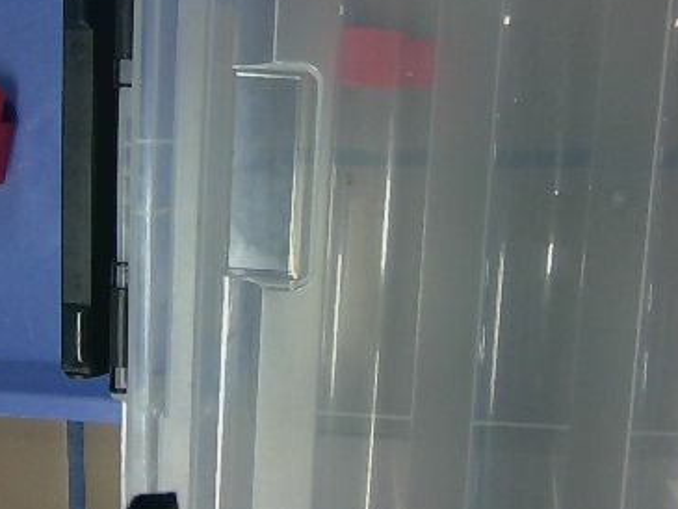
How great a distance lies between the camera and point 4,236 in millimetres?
511

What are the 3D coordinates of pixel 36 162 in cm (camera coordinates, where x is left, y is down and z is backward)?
(17.4, -5.3, -50.1)

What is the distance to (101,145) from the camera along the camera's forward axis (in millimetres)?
347

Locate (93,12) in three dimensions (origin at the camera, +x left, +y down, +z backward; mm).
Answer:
(96, -95, -337)

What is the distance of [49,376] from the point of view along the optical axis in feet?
1.693

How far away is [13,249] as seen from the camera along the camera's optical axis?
512mm

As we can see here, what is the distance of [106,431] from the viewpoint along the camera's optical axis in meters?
0.529

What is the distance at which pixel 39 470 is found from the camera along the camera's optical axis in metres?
0.537

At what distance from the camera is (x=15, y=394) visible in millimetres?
507

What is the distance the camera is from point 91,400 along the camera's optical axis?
0.504 meters

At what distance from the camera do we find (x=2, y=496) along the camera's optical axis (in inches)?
21.36

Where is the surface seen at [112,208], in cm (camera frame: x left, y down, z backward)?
(9.1, -1.9, -35.1)
